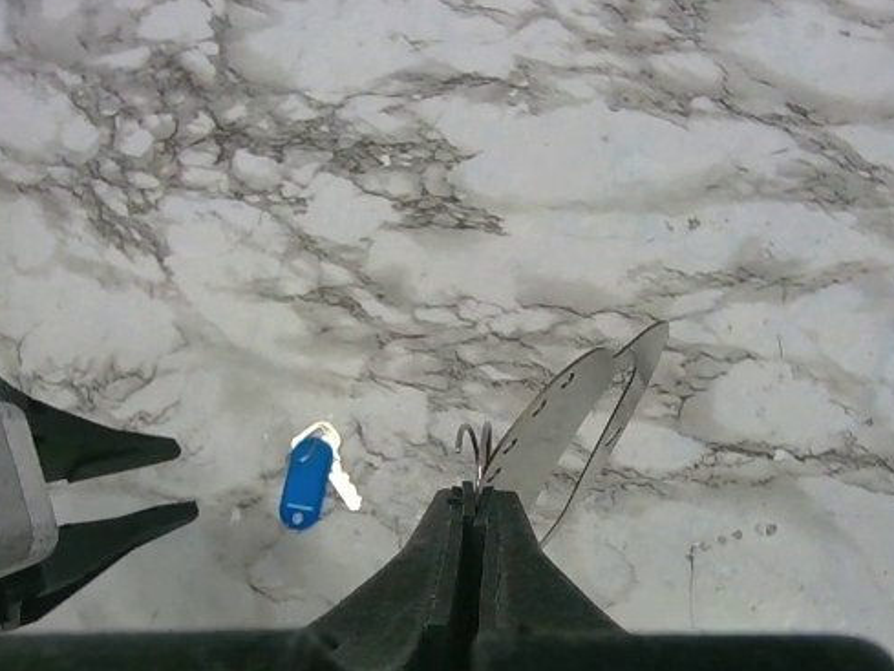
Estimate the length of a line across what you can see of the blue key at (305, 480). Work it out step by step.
Physical size: about 4.9 cm
Edge pixels: (294, 529), (316, 437)
Apparent size = sqrt((316 - 294)^2 + (529 - 437)^2) = 95 px
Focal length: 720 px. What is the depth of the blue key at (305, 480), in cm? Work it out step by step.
Depth = focal length * physical size / apparent size = 720 * 4.9 / 95 = 37.1 cm
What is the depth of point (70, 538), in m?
0.25
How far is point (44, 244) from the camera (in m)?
0.45
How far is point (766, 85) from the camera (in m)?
0.41
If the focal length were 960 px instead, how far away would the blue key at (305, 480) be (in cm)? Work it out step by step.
Depth = focal length * physical size / apparent size = 960 * 4.9 / 95 = 49.5 cm
